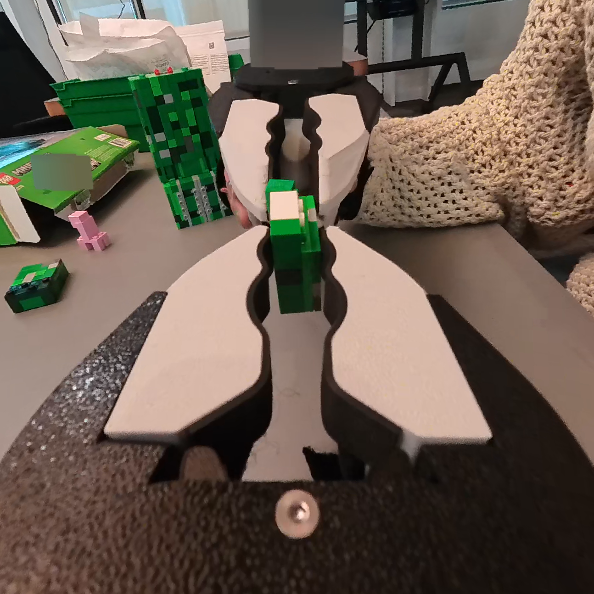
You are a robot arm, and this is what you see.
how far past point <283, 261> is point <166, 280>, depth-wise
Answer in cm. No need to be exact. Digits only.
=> 19
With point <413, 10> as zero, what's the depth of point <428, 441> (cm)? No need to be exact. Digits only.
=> -228
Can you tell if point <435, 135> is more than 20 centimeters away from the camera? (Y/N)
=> Y
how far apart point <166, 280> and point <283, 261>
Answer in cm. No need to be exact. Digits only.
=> 22
